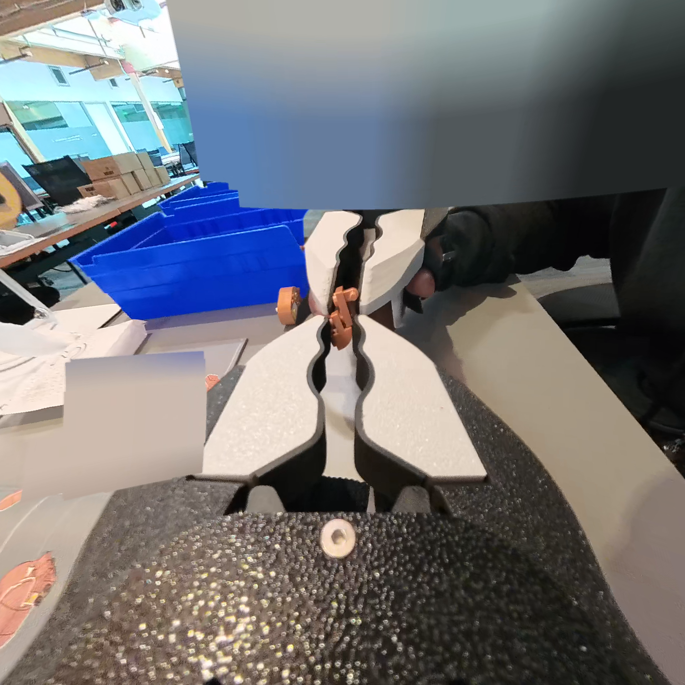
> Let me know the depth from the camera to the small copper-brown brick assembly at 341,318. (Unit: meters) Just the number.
0.129
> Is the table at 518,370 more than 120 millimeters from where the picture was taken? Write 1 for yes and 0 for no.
1
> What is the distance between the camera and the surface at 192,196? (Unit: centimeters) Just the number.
80.7
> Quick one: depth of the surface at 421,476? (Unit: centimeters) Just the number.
6.3
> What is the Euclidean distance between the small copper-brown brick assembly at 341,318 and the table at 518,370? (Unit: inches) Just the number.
7.4
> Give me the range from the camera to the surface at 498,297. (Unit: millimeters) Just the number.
322
